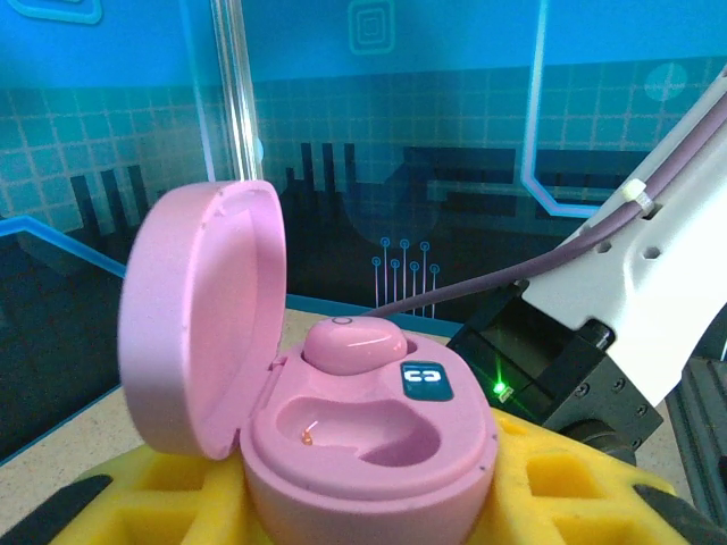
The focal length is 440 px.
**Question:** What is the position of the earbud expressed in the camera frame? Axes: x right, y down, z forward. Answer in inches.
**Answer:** [0.0, 0.5, 3.1]

